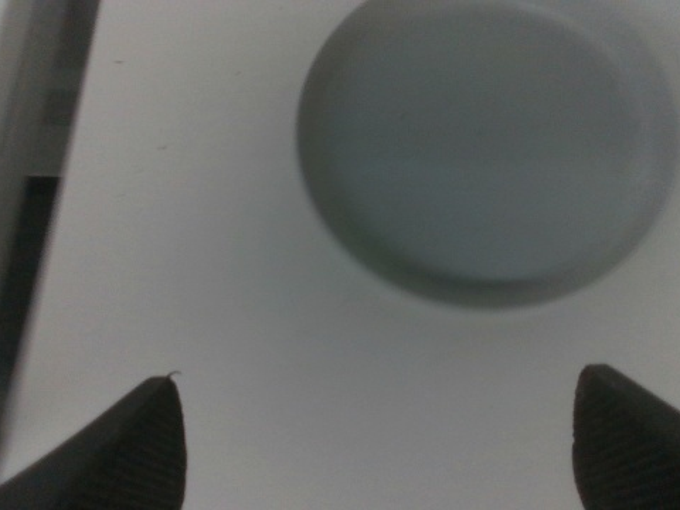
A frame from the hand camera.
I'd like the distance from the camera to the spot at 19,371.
317 millimetres, roughly.
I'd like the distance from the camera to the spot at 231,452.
293 millimetres, roughly.
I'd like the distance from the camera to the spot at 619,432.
98 millimetres, roughly.
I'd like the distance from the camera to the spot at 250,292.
315 millimetres, roughly.
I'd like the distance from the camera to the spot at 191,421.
298 millimetres, roughly.
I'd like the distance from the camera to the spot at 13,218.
351 millimetres, roughly.
